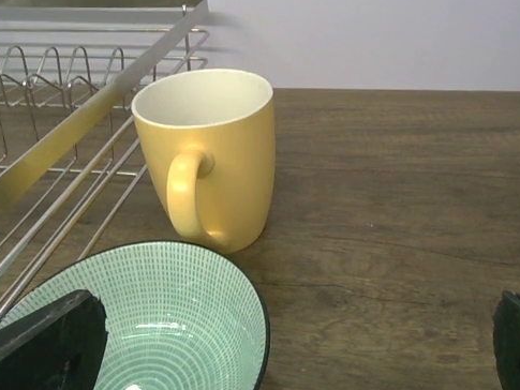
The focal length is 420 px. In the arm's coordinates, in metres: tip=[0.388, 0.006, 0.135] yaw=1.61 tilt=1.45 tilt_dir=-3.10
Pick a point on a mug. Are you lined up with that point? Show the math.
Mug: at (213, 152)
Spot straight below the gripper: below the image
Offset right in the image ≈ -0.044 m
Offset up in the image ≈ 0.126 m
Image right, in the arm's axes = (cos(yaw), sin(yaw)) = (cos(1.61), sin(1.61)) = (-0.039, 0.999)
Image up, in the arm's axes = (-sin(yaw), cos(yaw)) = (-0.999, -0.039)
Move = offset right · image right + offset up · image up = -0.044 · (-0.039, 0.999) + 0.126 · (-0.999, -0.039) = (-0.124, -0.049) m
Goal = tip + move = (0.388, 0.006) + (-0.124, -0.049) = (0.264, -0.043) m
Distance to move = √((-0.124)² + (-0.049)²) = 0.133 m
Lined up (within 0.02 m)? 0.133 ≥ 0.02, so no
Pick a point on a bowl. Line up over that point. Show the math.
Bowl: at (154, 340)
Spot straight below the gripper: below the image
Offset right in the image ≈ -0.071 m
Offset up in the image ≈ 0.063 m
Image right, in the arm's axes = (cos(yaw), sin(yaw)) = (cos(1.61), sin(1.61)) = (-0.039, 0.999)
Image up, in the arm's axes = (-sin(yaw), cos(yaw)) = (-0.999, -0.039)
Move = offset right · image right + offset up · image up = -0.071 · (-0.039, 0.999) + 0.063 · (-0.999, -0.039) = (-0.060, -0.073) m
Goal = tip + move = (0.388, 0.006) + (-0.060, -0.073) = (0.328, -0.067) m
Distance to move = √((-0.060)² + (-0.073)²) = 0.094 m
Lined up before moving (within 0.02 m)? 0.094 ≥ 0.02, so no
